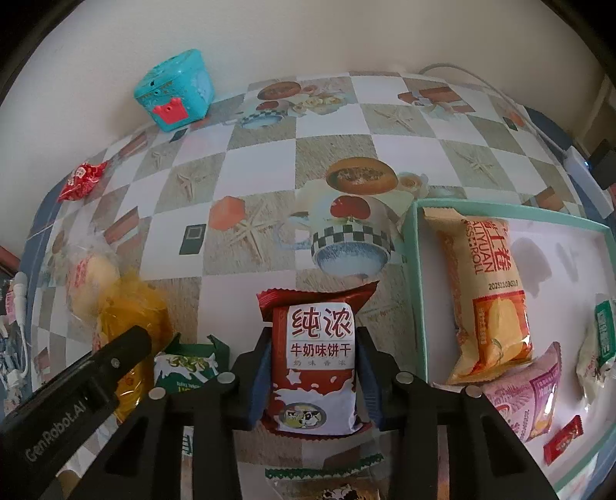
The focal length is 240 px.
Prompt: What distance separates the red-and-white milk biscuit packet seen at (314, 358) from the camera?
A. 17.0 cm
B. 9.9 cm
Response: B.

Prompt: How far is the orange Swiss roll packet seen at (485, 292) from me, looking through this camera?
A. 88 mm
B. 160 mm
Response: A.

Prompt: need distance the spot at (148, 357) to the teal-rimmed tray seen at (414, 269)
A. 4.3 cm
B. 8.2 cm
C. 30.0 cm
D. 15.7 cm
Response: D.

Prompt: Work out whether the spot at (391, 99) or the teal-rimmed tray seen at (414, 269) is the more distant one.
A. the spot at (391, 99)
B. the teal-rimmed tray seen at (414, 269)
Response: A.

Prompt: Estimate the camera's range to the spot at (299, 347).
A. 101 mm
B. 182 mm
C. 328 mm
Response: A.

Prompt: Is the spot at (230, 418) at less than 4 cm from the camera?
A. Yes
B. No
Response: B.

